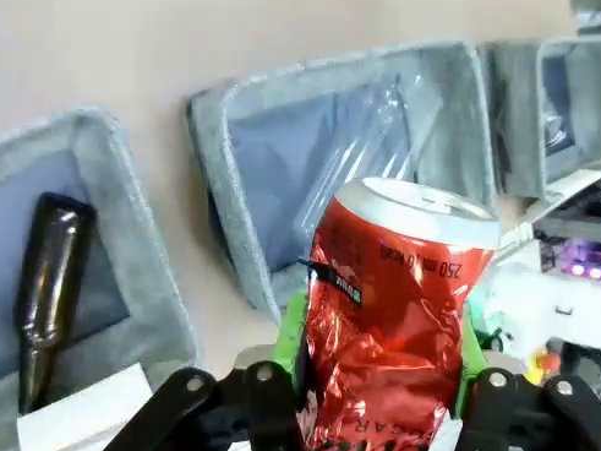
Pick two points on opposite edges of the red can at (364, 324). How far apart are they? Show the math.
Actual size ~ 4.3 cm
Endpoints: (308, 312), (460, 347)
Size in pixels = sqrt((460 - 308)**2 + (347 - 312)**2) = 156 px
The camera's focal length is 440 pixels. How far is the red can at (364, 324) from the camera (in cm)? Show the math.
Depth = focal length * actual size / size in pixels = 440 * 4.3 / 156 = 12.1 cm
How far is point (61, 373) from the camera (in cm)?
32.6
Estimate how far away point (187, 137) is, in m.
0.384
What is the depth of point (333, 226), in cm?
11.6
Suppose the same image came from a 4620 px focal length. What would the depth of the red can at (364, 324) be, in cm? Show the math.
Depth = focal length * actual size / size in pixels = 4620 * 4.3 / 156 = 127.3 cm
